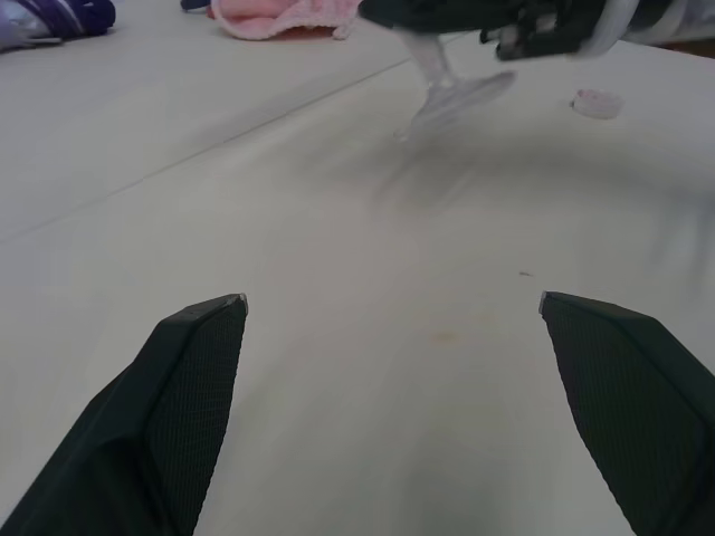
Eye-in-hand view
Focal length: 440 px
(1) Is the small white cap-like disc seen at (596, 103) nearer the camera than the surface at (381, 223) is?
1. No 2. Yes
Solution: 1
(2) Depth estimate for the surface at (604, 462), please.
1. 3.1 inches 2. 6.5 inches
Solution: 1
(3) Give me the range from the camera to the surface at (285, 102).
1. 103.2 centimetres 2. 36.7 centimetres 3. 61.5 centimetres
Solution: 2
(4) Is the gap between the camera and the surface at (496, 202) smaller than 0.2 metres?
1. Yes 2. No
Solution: 2
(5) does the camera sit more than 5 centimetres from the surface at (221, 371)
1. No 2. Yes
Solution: 2
